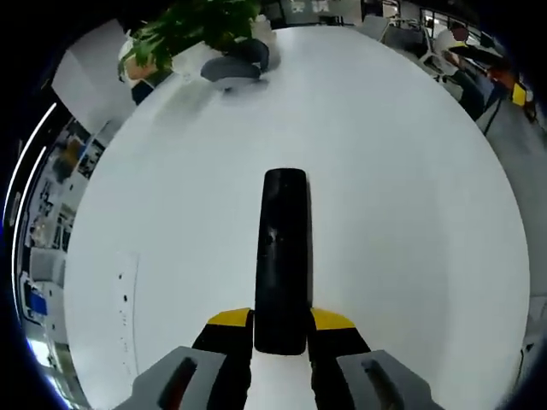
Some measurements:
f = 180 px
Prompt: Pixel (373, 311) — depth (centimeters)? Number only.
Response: 11.5

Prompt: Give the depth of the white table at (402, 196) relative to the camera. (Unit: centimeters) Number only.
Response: 14.4

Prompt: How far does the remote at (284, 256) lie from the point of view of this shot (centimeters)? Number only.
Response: 13.1

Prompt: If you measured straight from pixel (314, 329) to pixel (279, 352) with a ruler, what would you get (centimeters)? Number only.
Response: 4.5

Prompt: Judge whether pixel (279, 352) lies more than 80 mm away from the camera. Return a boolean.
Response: true

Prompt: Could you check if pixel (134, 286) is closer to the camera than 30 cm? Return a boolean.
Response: true

